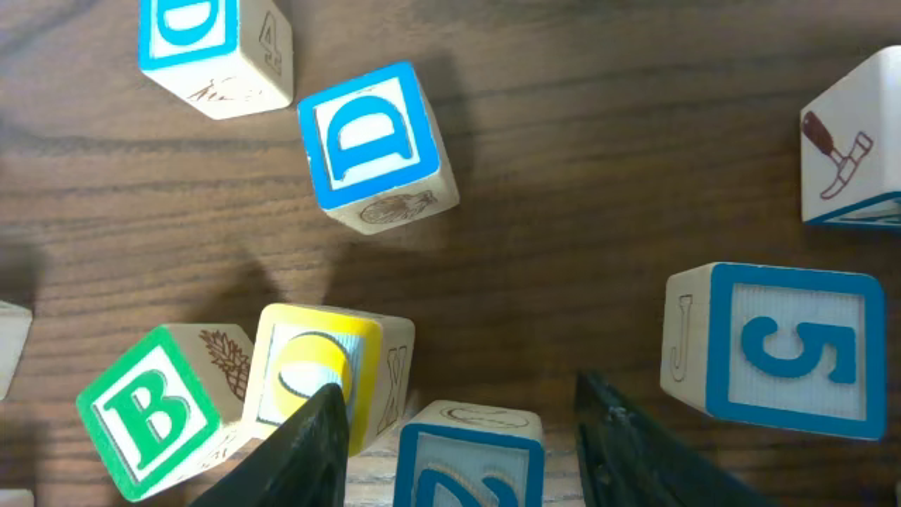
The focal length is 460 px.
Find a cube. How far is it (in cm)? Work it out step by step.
Pixel: (775, 364)
Edge pixels: (770, 425), (783, 268)
Size in pixels = √((783 − 770)² + (425 − 268)²) = 158 px
True size ≈ 2.9 cm
Distance = focal length × true size ÷ size in pixels = 460 × 2.9 ÷ 158 = 8.4 cm
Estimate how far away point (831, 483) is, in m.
0.105
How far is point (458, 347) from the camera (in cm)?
12.5
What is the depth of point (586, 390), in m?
0.090
